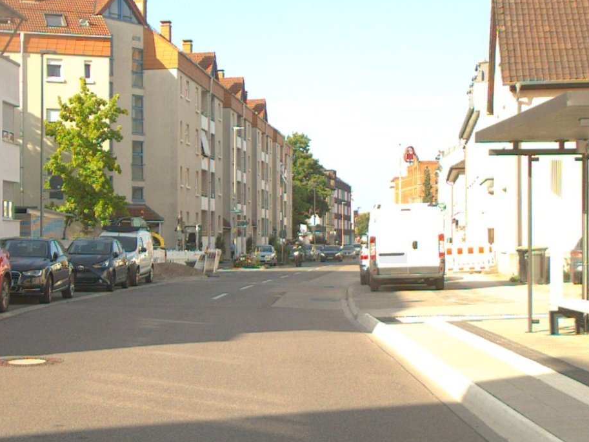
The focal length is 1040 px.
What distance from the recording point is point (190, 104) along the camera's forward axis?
70.6 meters

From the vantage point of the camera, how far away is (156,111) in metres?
66.0

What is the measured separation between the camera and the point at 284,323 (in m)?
18.2

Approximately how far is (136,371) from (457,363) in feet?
11.2

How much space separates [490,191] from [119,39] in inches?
1106

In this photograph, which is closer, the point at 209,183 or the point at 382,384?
the point at 382,384

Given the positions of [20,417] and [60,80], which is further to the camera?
[60,80]

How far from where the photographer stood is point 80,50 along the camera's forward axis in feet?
198

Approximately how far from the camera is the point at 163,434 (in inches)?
311

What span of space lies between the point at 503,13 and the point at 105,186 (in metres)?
25.8

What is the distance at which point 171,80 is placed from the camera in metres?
65.9

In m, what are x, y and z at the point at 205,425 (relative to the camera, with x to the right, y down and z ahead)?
(-0.71, 1.55, 8.23)

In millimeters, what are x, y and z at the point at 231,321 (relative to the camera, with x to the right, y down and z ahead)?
(-1100, 1665, 18107)

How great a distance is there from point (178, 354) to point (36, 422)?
474 cm

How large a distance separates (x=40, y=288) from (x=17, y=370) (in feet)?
36.4

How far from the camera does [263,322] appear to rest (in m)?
18.1

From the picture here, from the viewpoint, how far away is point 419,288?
29.8m

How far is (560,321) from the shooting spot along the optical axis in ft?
45.8

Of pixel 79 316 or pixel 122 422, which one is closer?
pixel 122 422

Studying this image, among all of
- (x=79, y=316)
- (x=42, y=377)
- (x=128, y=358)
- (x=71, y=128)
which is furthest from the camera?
(x=71, y=128)

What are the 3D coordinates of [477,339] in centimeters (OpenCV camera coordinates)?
(227, 141, 1332)

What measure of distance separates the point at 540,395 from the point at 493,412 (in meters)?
0.47

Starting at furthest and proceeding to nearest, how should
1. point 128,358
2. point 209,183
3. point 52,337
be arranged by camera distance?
point 209,183
point 52,337
point 128,358
